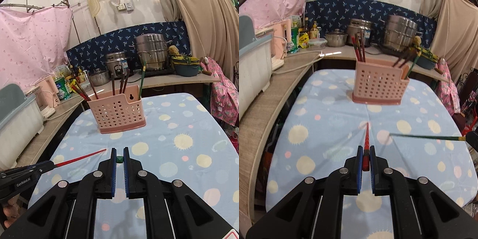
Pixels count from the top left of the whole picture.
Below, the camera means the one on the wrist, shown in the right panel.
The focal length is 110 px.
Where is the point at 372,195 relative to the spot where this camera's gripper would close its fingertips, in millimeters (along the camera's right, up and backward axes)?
(19, -128, -72)

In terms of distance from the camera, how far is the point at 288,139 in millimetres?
263

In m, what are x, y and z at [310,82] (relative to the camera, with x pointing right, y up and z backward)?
(-0.213, 0.161, -0.448)

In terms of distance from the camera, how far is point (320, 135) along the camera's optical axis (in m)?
0.286

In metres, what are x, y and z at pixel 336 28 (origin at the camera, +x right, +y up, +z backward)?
(-0.258, 0.973, -0.899)

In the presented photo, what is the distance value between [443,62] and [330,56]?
3.292 ft

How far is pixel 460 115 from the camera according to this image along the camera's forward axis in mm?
893

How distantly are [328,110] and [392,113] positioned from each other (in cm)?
21.3

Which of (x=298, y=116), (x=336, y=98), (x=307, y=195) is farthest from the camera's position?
(x=336, y=98)

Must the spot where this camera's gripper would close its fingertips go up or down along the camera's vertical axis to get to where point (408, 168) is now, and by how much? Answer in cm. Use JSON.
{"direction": "down", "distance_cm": 9.0}

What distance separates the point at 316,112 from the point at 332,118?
55 millimetres

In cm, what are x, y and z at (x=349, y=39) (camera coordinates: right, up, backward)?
(-8.8, 68.0, -78.6)

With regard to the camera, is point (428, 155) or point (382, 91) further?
point (382, 91)

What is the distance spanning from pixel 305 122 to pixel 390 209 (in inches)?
12.45

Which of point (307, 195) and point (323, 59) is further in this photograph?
point (323, 59)

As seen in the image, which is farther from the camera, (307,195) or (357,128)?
(357,128)

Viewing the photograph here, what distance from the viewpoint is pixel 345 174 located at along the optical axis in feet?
0.239

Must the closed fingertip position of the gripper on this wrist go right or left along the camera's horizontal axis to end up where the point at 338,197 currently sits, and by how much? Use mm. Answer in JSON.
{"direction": "left", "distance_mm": 20}

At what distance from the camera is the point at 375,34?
0.968 meters

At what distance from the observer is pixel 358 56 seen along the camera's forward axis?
10.76 inches

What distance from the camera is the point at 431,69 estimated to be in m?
0.836

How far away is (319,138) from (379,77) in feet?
0.799

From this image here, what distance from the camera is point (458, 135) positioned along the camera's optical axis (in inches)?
13.22

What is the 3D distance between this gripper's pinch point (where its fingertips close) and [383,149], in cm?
16.7

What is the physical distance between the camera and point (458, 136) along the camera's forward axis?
33.4cm

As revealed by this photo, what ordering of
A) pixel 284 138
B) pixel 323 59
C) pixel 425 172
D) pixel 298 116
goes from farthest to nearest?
1. pixel 323 59
2. pixel 298 116
3. pixel 284 138
4. pixel 425 172

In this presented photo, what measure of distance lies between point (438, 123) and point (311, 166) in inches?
17.85
